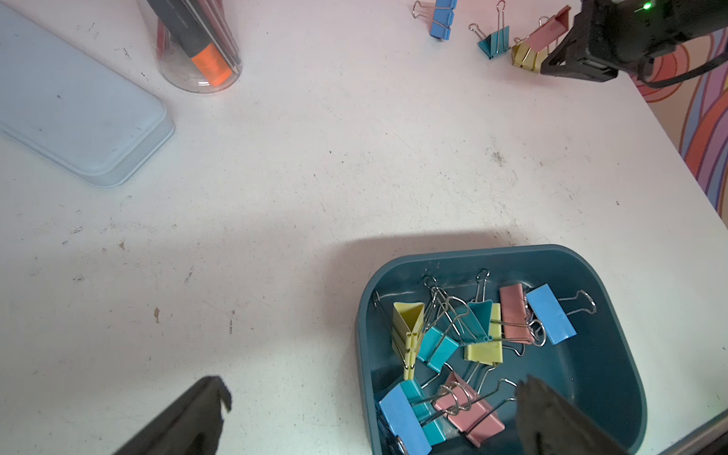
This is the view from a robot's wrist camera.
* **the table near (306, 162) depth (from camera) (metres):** 0.335
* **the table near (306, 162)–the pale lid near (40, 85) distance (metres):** 0.226
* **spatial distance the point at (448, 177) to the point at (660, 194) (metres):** 0.365
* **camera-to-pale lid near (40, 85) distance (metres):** 0.260
